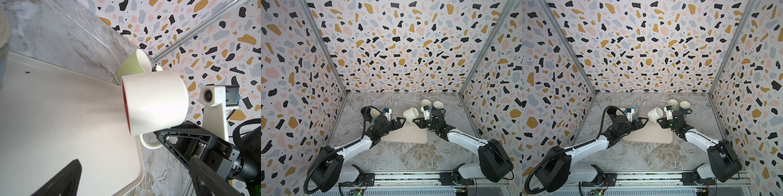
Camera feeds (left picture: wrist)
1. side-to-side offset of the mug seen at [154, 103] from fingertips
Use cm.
right: 2.2
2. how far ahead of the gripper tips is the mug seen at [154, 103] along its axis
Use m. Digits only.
0.055
